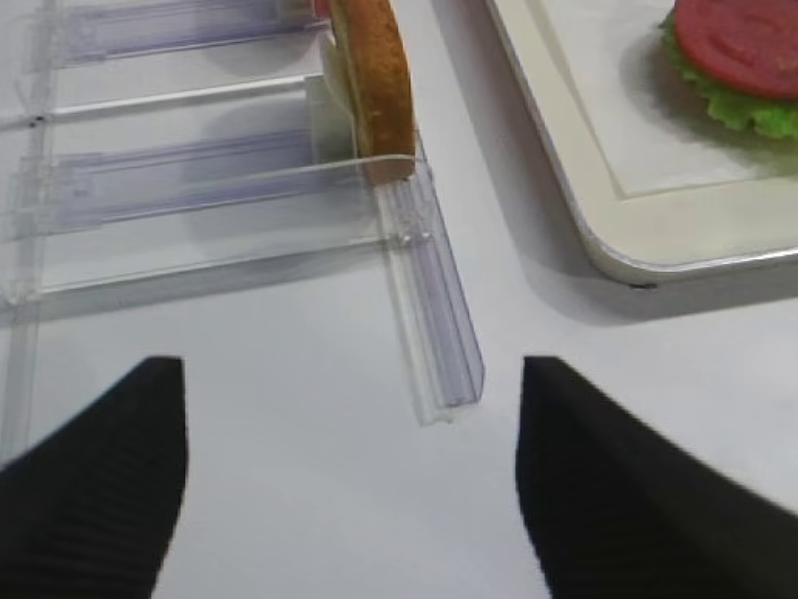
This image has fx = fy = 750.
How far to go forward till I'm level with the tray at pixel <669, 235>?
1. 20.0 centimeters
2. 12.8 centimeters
1.
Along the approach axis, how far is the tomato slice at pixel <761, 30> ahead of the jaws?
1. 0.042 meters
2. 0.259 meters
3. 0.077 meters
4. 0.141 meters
2.
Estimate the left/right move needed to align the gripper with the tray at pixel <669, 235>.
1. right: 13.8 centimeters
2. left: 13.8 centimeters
1.
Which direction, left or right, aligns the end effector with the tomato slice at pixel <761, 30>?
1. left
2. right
2.
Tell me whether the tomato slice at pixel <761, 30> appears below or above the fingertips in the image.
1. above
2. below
1.
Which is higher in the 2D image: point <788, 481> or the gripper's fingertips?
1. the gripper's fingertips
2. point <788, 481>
1.
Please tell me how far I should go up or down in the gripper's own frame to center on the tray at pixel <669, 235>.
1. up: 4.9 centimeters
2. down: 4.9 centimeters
2.
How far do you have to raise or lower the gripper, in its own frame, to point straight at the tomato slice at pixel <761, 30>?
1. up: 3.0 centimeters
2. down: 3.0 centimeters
1.
